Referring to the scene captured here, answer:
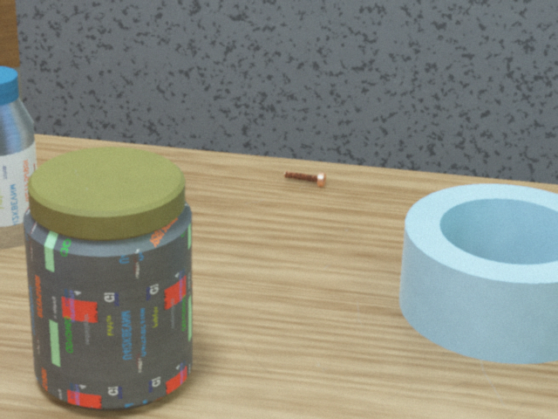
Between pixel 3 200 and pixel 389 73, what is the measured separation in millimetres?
539

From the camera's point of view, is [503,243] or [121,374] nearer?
[121,374]

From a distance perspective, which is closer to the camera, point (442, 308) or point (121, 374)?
point (121, 374)

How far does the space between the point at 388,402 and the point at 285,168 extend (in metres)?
0.269

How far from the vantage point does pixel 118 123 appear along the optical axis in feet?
4.104

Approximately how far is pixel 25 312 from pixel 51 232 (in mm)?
127

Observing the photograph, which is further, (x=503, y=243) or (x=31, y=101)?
(x=31, y=101)

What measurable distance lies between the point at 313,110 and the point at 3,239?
523 millimetres

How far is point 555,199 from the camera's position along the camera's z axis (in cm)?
70.8

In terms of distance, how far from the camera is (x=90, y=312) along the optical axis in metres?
0.568

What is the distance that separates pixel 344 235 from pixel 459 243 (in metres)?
0.081

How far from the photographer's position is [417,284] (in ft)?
2.170

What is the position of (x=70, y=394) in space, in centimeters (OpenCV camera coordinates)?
(-9.8, 8.7, 59.2)

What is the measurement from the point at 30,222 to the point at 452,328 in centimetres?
22.3

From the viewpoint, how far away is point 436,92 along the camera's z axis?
1.179 meters

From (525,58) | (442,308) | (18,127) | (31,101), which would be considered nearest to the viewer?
(442,308)

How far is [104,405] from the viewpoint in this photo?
591mm

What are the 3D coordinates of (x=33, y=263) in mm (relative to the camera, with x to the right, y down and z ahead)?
(-112, 25, 575)

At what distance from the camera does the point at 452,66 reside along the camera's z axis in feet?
3.822

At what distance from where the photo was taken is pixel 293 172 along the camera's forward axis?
0.828 m

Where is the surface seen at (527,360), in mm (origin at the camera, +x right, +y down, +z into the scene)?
(127, 78, 645)

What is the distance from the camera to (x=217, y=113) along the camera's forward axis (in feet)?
4.027

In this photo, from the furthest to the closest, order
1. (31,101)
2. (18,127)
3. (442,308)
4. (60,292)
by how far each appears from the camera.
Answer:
1. (31,101)
2. (18,127)
3. (442,308)
4. (60,292)
